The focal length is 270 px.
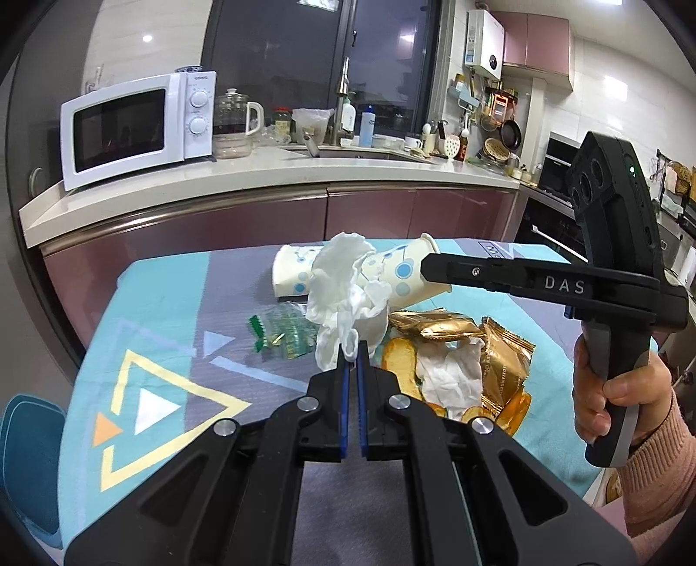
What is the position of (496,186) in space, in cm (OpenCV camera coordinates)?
(76.4, -50.0, 120.8)

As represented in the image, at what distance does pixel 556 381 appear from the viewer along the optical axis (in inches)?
8.88

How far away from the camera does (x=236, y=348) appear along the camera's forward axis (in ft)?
0.741

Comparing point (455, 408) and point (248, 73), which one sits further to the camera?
point (248, 73)

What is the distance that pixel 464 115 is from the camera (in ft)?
5.095

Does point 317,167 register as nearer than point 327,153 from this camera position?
Yes

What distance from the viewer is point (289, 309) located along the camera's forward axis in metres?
0.252

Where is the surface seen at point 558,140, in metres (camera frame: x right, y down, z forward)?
(1.622, -1.103, 1.408)

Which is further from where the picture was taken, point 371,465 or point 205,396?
point 205,396

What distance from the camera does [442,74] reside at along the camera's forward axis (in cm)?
133.8

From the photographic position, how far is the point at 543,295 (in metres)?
0.099

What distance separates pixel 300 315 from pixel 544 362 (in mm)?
287

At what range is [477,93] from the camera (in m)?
1.517

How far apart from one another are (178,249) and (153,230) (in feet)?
0.231

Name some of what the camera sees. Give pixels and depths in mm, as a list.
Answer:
- table (173, 304): 255 mm
- tissue (343, 291): 134 mm

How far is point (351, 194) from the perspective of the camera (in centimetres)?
68.3

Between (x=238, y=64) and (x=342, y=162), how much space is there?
775 millimetres

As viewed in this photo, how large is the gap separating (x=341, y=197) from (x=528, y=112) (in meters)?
2.100
